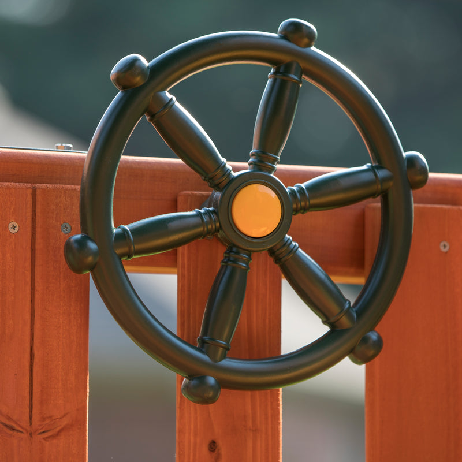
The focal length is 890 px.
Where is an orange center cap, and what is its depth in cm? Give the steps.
Position in the image: (256, 210)
Edge pixels: (254, 183), (258, 237)
Size in pixels = √((258 - 254)² + (237 - 183)²) = 54 px
Actual size ≈ 4.4 cm
Distance from the camera = focal length · actual size / size in pixels = 890 · 4.4 / 54 = 72.5 cm
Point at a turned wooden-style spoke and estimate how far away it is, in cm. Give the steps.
Position in the image: (224, 304)
Edge pixels: (210, 358), (239, 249)
Size in pixels = √((239 - 210)² + (358 - 249)²) = 113 px
Actual size ≈ 9.1 cm
Distance from the camera = focal length · actual size / size in pixels = 890 · 9.1 / 113 = 71.7 cm
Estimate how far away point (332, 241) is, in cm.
86.0
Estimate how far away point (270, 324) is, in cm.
81.5
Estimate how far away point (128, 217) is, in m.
0.823
